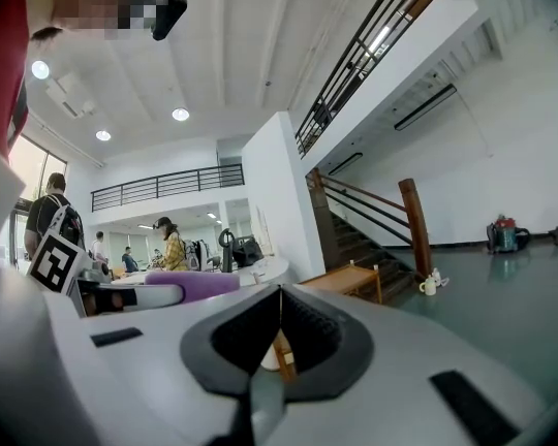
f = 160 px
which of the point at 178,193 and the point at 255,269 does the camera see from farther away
point at 178,193

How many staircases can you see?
There is one staircase.

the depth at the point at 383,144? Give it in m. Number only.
2.69

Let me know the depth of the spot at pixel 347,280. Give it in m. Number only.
0.83

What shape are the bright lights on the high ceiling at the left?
Round

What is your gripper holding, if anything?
My gripper doesn't appear to be holding anything.

